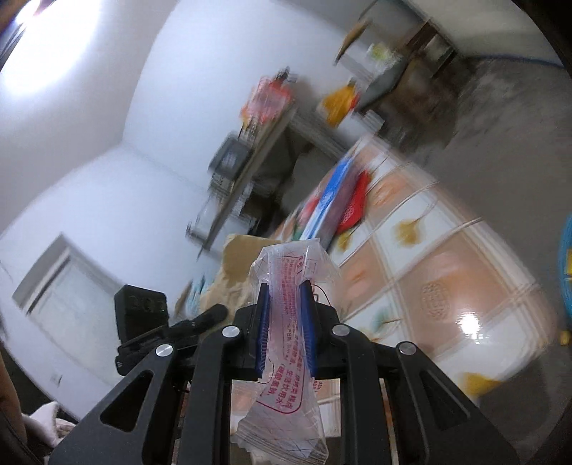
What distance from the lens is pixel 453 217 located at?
0.179m

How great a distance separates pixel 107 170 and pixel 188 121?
49.70 inches

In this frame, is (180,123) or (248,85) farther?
(180,123)

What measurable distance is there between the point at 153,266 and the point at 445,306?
217.0 centimetres

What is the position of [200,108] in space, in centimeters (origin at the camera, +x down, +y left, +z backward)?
(-145.5, 94.6, -206.0)

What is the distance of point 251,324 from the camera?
0.084 m

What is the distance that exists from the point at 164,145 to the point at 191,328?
2941 millimetres

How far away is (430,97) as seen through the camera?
0.981 meters

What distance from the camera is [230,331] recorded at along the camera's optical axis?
76mm

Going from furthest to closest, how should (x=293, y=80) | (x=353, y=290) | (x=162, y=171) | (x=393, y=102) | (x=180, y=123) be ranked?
(x=162, y=171), (x=180, y=123), (x=293, y=80), (x=393, y=102), (x=353, y=290)

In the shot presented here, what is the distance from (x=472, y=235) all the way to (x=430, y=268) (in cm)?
5.4

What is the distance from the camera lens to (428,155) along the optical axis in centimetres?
93.2

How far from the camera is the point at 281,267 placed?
12.4 cm

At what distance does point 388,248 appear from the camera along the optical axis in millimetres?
246

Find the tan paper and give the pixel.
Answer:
(235, 265)

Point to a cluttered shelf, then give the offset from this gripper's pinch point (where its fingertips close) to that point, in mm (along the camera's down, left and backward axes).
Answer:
(250, 160), offset (-428, 171, -955)

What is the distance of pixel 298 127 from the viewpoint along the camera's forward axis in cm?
96.9

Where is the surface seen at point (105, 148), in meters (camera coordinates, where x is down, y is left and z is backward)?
(-1.217, 2.481, -2.121)

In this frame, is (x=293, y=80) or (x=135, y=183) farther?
(x=135, y=183)
